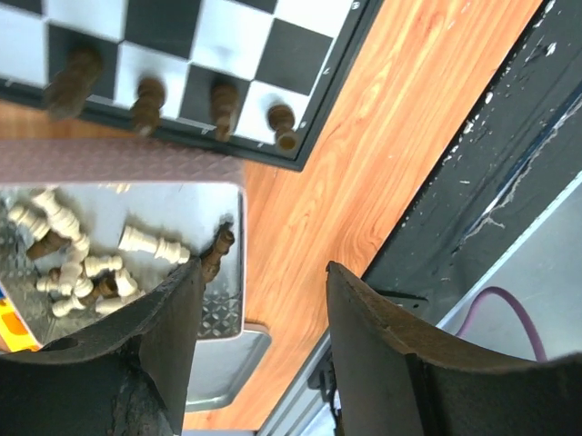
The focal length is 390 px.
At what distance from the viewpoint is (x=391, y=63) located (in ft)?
0.817

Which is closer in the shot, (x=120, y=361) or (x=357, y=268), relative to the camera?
(x=120, y=361)

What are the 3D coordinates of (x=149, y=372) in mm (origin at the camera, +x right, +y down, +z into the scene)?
(-29, 31, 78)

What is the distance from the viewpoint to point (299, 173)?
295 mm

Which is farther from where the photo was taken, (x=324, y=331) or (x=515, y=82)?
(x=324, y=331)

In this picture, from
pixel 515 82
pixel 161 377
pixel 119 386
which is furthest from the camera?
pixel 515 82

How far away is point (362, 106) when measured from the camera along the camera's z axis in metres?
0.266

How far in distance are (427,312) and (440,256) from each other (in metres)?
0.086

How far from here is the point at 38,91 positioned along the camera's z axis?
0.206 meters

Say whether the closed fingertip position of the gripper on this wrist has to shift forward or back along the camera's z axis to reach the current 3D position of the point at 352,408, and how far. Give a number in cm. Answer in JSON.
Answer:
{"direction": "back", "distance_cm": 4.4}

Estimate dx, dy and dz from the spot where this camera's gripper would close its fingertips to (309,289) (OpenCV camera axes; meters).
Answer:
(0.028, 0.051, 0.241)

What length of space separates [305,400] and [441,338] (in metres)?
0.530

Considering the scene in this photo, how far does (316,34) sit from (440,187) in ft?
0.567

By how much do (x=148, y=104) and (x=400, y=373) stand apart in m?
0.176

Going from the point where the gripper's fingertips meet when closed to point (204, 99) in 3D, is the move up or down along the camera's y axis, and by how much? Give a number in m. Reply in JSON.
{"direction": "up", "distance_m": 0.087}

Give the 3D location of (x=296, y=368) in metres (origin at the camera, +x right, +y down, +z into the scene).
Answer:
(0.007, 0.189, 0.493)

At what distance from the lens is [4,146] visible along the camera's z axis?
23.5 cm

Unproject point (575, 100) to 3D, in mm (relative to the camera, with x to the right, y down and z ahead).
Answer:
(198, -82, 284)

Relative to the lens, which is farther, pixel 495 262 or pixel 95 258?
pixel 495 262

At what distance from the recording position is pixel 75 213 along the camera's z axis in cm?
28.5

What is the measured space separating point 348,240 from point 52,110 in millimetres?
251

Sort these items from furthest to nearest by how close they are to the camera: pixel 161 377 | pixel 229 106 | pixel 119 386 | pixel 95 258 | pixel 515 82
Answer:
pixel 95 258
pixel 515 82
pixel 229 106
pixel 161 377
pixel 119 386

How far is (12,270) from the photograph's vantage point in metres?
0.273

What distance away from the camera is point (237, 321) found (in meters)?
0.345

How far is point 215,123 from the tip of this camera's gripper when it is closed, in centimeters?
8.8

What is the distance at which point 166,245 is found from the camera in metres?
0.304

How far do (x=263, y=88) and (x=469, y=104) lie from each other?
148 mm
